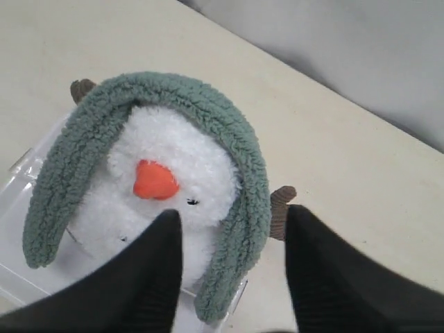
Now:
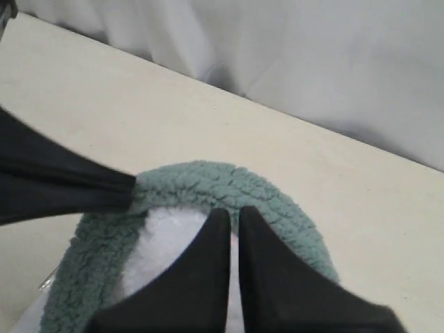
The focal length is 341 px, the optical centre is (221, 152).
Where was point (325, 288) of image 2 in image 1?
on the gripper
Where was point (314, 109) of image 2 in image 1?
[262, 34]
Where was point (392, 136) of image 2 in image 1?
[321, 68]
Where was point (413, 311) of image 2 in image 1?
[310, 203]
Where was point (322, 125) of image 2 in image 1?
[267, 50]
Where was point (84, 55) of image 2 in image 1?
out of view
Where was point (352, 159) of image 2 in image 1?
[286, 85]
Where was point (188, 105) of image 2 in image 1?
[144, 12]
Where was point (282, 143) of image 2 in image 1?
[230, 63]
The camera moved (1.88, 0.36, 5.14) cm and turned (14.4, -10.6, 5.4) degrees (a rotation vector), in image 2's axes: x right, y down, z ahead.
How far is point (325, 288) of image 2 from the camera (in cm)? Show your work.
Same point in image 1: it moves with the camera, so can't triangulate
Depth by eye ≈ 6.6 cm
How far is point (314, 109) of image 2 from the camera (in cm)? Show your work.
Same point in image 1: (262, 34)
Lens distortion: small
With the camera's turn undone = (262, 34) rotated by (-14.4, 10.6, -5.4) degrees = (317, 115)
Shift in y = 115 − 109 = 6 px, too small to triangulate
Depth by eye ≈ 40.8 cm
